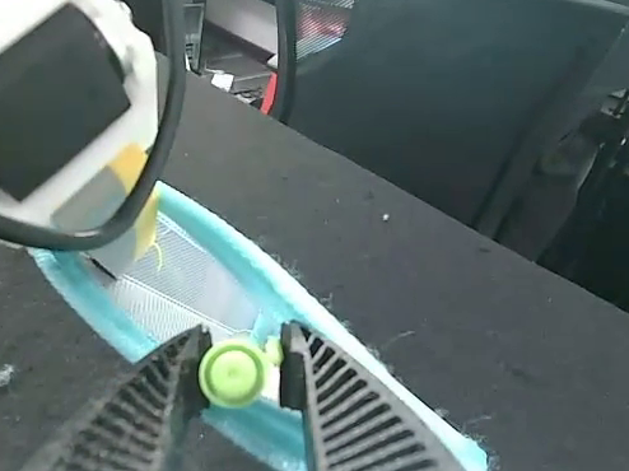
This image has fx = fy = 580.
[request] Distance of the green marker at x=234, y=373 from the lens?
[reply] 0.122 metres
[request] distance from camera to point x=466, y=245?
[reply] 0.440 metres
[request] Depth of point x=302, y=379 from the viewer?
[reply] 0.117 metres
[request] Is point x=593, y=262 nearer to the point the photo was taken from than point x=147, y=392? Return a boolean.
[reply] false
